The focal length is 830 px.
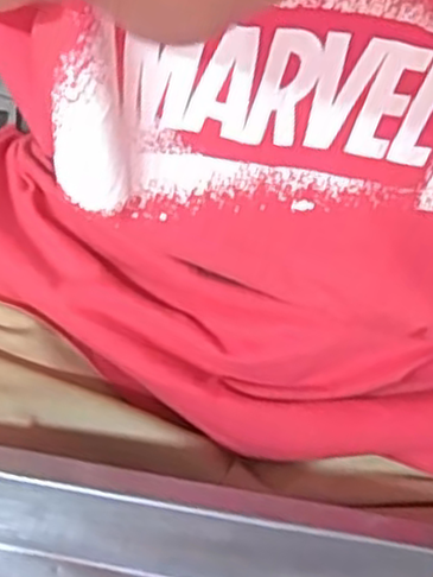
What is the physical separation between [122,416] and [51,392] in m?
0.034

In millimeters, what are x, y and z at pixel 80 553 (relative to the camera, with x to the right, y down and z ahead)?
(-55, 107, 329)

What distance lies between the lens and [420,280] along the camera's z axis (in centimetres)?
33.6

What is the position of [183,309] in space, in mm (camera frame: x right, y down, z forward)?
(-15, 9, 371)

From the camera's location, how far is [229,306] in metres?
0.361

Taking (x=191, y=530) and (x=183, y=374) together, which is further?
(x=183, y=374)

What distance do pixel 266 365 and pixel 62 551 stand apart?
11.8 cm

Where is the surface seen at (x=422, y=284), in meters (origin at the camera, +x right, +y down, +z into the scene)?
(0.081, -0.001, 0.337)

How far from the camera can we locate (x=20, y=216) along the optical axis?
398 millimetres

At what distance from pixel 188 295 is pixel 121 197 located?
0.086 metres

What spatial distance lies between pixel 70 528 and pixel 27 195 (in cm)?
16.6

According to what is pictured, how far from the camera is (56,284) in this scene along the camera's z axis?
0.372 meters

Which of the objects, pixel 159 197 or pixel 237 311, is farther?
pixel 237 311

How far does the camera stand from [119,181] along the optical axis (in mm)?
286

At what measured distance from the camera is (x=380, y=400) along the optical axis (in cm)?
38.0

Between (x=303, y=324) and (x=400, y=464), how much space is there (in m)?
0.080

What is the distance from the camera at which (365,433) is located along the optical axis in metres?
0.377

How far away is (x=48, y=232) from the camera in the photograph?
15.24 inches

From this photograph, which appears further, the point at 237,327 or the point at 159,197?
the point at 237,327

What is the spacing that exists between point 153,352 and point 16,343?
6.8 cm

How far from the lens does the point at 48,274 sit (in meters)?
0.377
